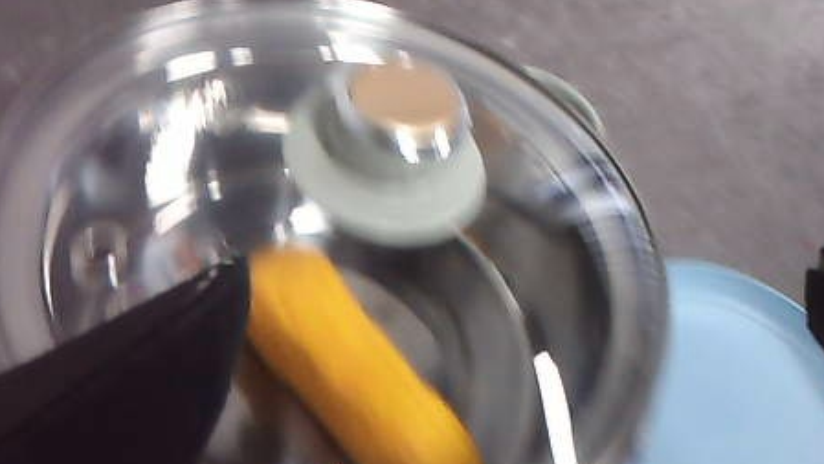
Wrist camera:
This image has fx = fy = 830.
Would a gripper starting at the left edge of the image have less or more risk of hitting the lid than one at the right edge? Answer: more
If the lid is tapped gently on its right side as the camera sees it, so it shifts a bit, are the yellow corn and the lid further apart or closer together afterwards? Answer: further apart
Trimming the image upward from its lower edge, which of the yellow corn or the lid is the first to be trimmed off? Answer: the yellow corn
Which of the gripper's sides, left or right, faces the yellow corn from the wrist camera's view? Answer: left
